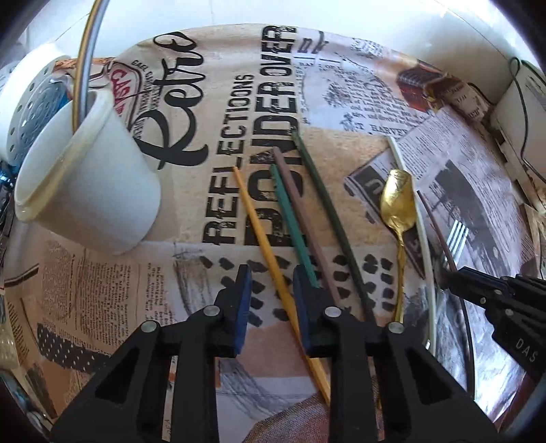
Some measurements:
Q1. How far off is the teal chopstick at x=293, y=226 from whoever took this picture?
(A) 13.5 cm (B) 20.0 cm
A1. (A)

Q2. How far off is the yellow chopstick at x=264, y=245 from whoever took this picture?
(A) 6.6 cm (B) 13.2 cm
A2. (B)

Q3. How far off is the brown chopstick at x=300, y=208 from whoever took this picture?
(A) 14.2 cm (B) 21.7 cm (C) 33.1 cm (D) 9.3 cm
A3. (A)

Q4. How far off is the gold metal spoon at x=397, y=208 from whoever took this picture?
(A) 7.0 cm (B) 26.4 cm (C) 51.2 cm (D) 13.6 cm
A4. (D)

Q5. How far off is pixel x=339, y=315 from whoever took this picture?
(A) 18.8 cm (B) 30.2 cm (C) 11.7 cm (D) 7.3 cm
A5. (D)

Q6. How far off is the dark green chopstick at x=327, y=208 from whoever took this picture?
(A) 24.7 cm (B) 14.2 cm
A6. (B)

